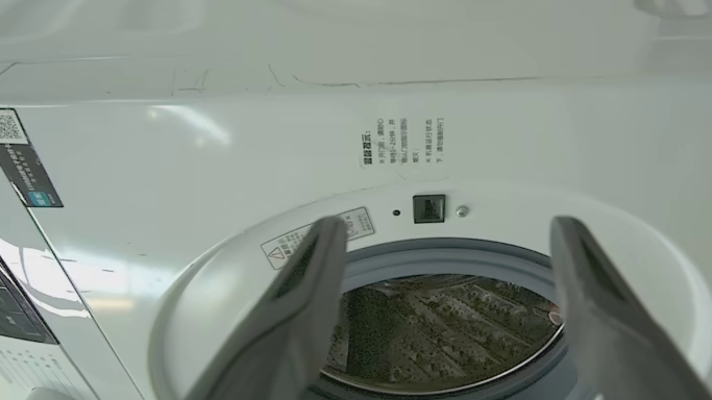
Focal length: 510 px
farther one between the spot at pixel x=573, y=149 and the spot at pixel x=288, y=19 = spot at pixel x=288, y=19
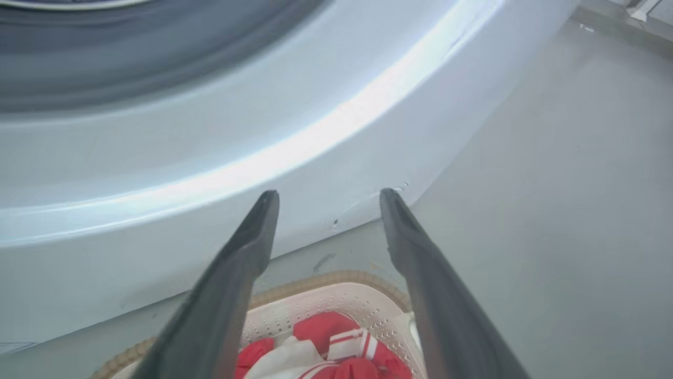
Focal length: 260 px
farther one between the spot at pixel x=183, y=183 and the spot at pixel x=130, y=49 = spot at pixel x=183, y=183
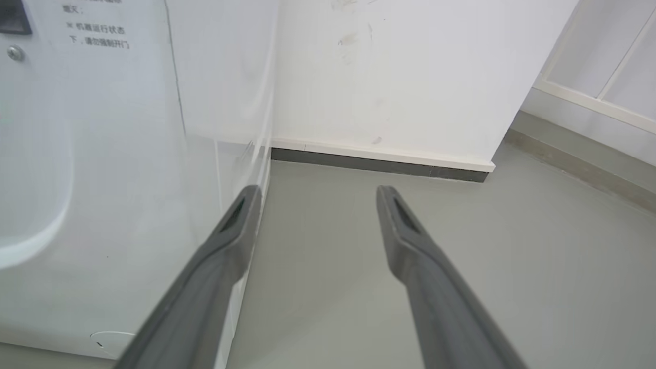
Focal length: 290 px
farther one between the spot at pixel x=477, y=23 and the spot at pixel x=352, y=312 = spot at pixel x=477, y=23
